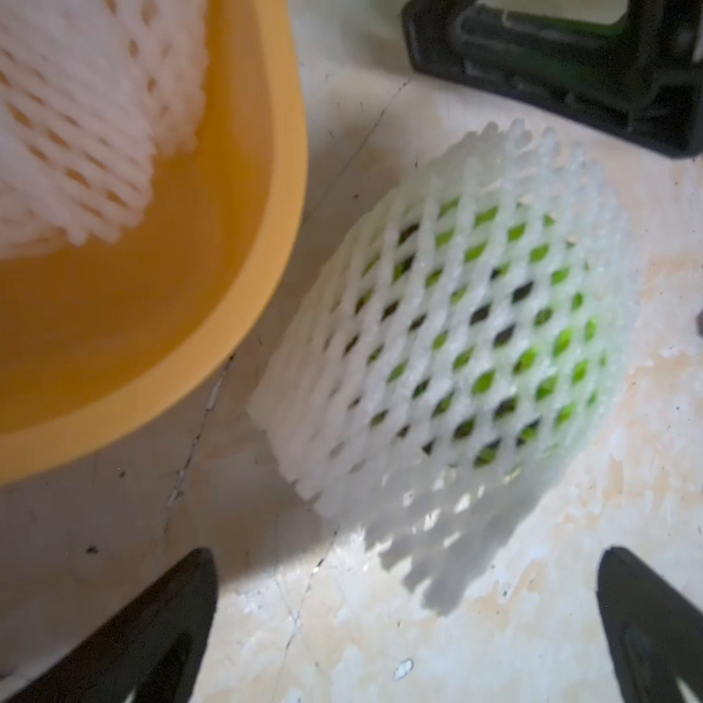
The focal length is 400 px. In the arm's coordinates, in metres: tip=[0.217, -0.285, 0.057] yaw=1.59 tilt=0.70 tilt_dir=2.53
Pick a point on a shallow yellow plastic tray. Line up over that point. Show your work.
Shallow yellow plastic tray: at (31, 357)
Where the gripper would land: (346, 512)
Gap right in the picture ≈ -0.085 m
Gap up in the picture ≈ 0.049 m
Picture right, in the arm's axes = (cos(yaw), sin(yaw)) = (cos(1.59), sin(1.59)) = (-0.019, 1.000)
Picture up, in the arm's axes = (-sin(yaw), cos(yaw)) = (-1.000, -0.019)
Move = gap right × picture right + gap up × picture up = -0.085 × (-0.019, 1.000) + 0.049 × (-1.000, -0.019) = (-0.047, -0.086) m
Target = tip + move = (0.217, -0.285) + (-0.047, -0.086) = (0.170, -0.371) m
Length of the move = √((-0.047)² + (-0.086)²) = 0.098 m
Lined up before the move (within 0.02 m)? 0.098 ≥ 0.02, so no
